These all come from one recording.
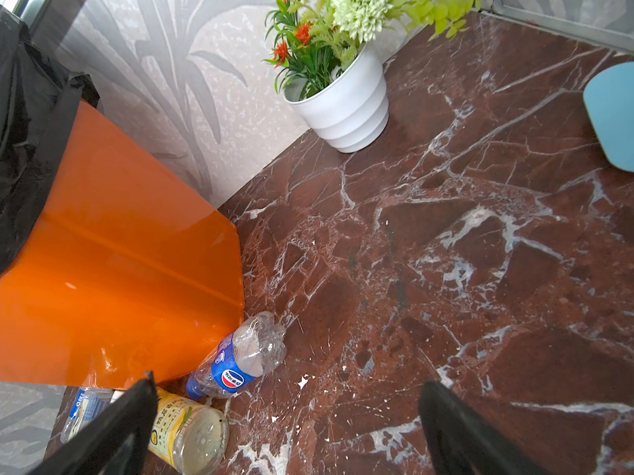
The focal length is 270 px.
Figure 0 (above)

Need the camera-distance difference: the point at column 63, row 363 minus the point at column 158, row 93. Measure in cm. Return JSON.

{"answer_cm": -15.7}

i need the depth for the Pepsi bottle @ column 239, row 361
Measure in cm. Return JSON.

{"answer_cm": 29.3}

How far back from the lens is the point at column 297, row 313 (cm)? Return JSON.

{"answer_cm": 33.8}

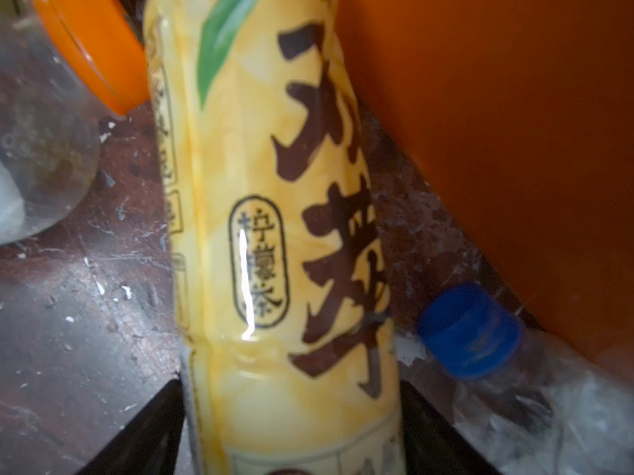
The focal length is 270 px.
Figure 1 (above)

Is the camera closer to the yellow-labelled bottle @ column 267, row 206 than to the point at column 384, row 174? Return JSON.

{"answer": true}

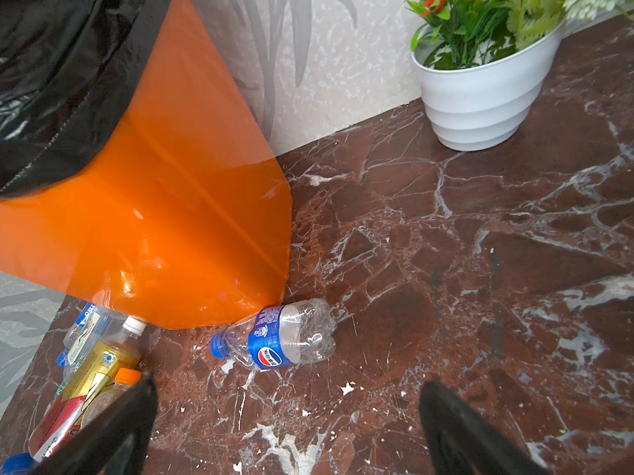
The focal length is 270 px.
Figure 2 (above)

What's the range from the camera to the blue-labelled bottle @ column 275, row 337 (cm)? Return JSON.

{"answer_cm": 27.5}

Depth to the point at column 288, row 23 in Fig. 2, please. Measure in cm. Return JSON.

{"answer_cm": 39.6}

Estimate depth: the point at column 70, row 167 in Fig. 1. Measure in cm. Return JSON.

{"answer_cm": 7.1}

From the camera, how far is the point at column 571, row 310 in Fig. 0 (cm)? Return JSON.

{"answer_cm": 21.6}

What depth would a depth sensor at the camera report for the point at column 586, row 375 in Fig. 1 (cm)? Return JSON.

{"answer_cm": 10.5}

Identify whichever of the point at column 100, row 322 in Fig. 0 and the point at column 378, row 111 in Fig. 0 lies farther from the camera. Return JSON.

{"answer": "point at column 378, row 111 in Fig. 0"}

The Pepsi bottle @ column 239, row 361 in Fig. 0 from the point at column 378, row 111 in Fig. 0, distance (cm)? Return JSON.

{"answer_cm": 34.7}

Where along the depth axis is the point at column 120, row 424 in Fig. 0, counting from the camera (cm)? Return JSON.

{"answer_cm": 6.7}

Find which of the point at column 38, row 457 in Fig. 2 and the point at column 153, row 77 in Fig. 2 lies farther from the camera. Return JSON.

{"answer": "point at column 38, row 457 in Fig. 2"}

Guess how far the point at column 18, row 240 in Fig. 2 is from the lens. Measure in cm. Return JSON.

{"answer_cm": 18.6}

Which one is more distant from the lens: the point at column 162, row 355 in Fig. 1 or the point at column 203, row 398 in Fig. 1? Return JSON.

{"answer": "point at column 162, row 355 in Fig. 1"}

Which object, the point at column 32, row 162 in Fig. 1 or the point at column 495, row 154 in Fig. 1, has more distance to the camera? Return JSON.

{"answer": "point at column 495, row 154 in Fig. 1"}

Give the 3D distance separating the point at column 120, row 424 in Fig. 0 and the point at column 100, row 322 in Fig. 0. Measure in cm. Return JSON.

{"answer_cm": 24.9}

